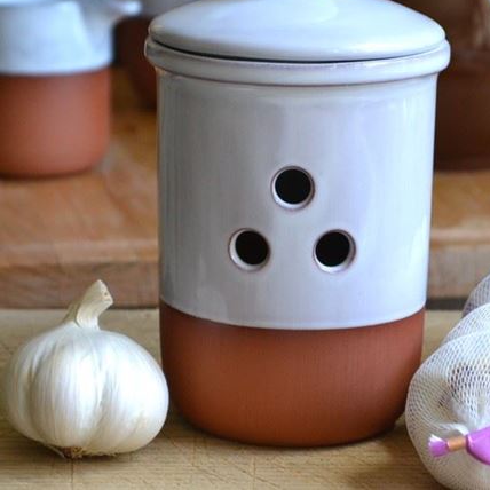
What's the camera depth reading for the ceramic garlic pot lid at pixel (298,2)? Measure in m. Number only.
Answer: 0.743
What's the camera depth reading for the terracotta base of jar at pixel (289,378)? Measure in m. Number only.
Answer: 0.758
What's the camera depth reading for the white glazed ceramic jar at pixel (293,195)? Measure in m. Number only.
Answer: 0.761
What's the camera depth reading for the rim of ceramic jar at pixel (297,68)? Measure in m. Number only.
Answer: 0.721
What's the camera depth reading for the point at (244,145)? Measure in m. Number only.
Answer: 0.738
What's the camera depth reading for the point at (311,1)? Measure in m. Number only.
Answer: 0.745
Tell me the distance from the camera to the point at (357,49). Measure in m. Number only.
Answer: 0.721
